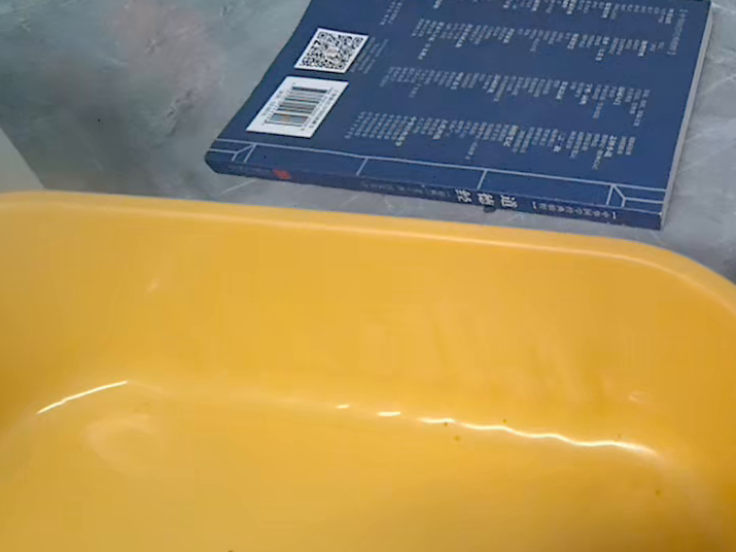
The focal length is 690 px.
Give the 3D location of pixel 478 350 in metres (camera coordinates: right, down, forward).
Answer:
(0.030, 0.018, 0.186)

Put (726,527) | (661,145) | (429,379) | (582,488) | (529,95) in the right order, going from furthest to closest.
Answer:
(529,95) > (661,145) > (429,379) > (582,488) > (726,527)

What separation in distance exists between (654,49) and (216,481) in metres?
0.226

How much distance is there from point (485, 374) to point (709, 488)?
0.066m

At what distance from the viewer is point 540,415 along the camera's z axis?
0.623ft

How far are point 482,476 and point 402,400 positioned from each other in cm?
3.3

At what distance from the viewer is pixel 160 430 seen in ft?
0.783

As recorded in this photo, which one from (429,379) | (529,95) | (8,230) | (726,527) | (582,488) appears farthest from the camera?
(529,95)

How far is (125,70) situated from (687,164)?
0.940ft

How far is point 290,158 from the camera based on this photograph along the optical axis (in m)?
0.310

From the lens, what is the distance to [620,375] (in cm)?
16.8

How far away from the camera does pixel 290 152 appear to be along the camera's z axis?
31.2 cm

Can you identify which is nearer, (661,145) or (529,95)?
(661,145)

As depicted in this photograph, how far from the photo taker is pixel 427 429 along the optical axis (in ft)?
0.677

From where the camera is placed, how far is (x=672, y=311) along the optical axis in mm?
146

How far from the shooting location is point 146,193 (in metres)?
0.332

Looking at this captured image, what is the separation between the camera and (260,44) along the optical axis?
0.395 m

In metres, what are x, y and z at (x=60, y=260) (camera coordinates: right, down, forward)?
(-0.076, -0.004, 0.227)

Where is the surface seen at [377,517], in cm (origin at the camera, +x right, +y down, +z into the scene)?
(0.4, 6.0, 19.6)

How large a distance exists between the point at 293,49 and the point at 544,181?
0.151 m

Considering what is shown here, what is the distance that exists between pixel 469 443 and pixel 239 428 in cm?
7.1

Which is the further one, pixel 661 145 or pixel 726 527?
pixel 661 145
